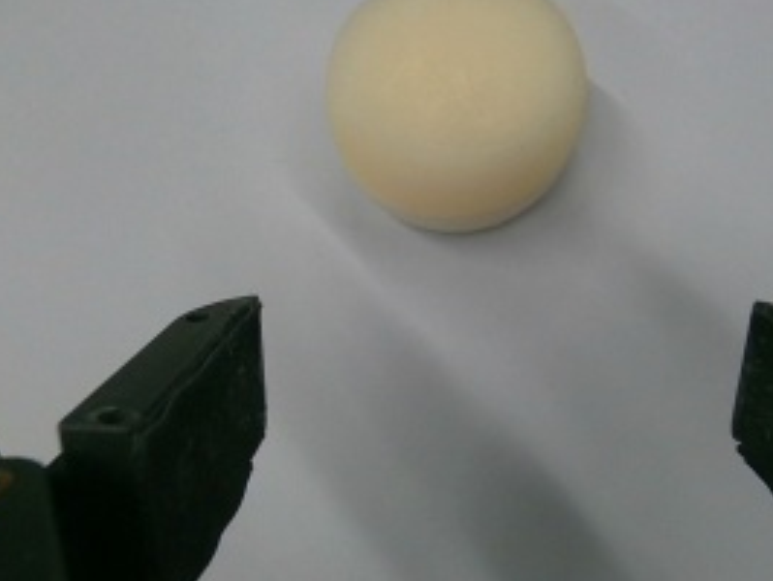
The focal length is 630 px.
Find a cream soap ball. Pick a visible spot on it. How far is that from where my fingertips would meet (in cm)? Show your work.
Where the fingertips would meet: at (487, 321), depth ~ 11.2 cm
Cream soap ball: at (457, 79), depth ~ 14.8 cm
Ahead = object depth - fingertip depth = 14.8 - 11.2 = 3.6 cm
Right of the fingertips ~ -0.4 cm
Down from the fingertips ~ -5.5 cm
Total distance = sqrt(ahead**2 + right**2 + down**2) = sqrt(3.6**2 + (-0.4)**2 + (-5.5)**2) = 6.6 cm
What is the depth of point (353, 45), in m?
0.159
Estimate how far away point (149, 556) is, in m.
0.063
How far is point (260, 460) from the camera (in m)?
0.156
